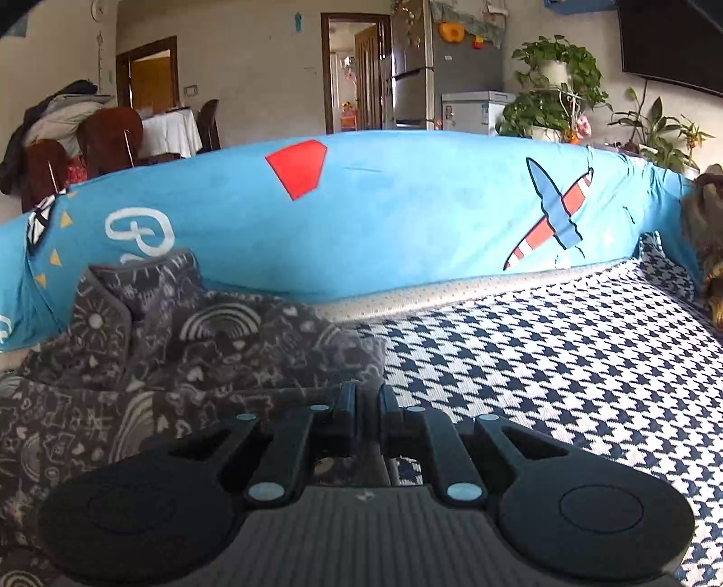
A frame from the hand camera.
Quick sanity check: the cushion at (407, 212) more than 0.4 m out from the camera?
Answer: nope
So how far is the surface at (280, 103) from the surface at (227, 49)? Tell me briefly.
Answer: Just about 1.0 m.
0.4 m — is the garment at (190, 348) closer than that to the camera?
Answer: yep
